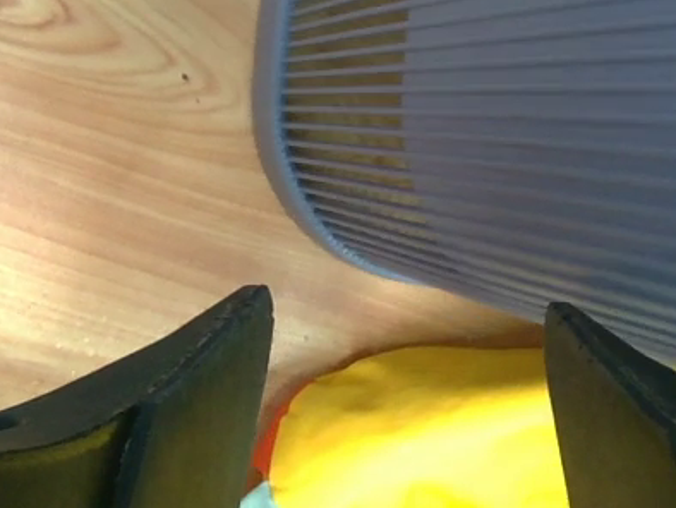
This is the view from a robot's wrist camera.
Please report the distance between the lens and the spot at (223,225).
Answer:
270 mm
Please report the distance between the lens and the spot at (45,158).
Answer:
242 mm
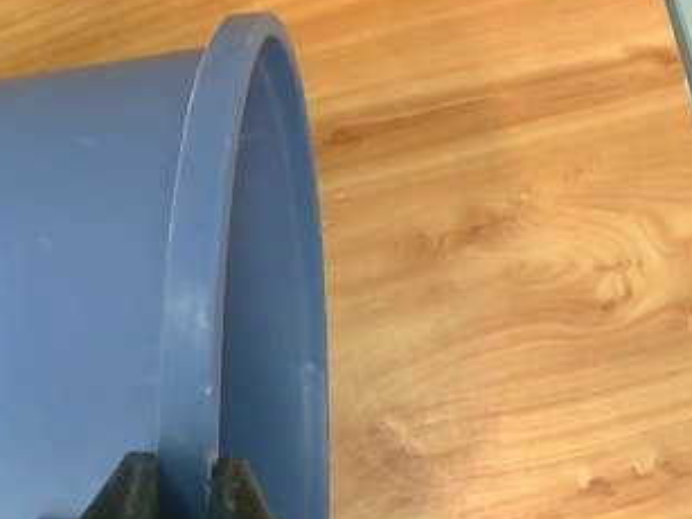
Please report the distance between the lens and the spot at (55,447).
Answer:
150 mm
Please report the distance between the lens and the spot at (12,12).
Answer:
403 mm
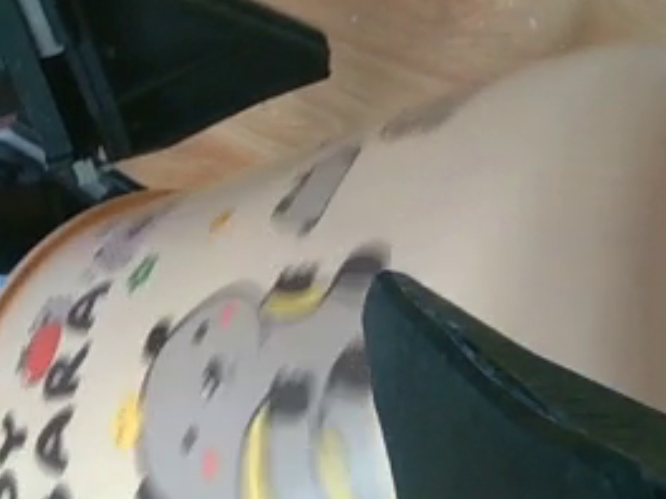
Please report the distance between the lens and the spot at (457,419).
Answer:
114 mm
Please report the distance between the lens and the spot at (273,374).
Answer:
215 mm
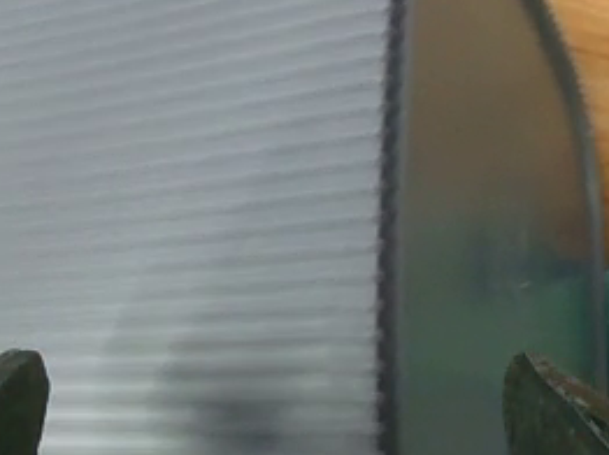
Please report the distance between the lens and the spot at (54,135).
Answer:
198 mm
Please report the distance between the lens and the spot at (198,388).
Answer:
164 mm
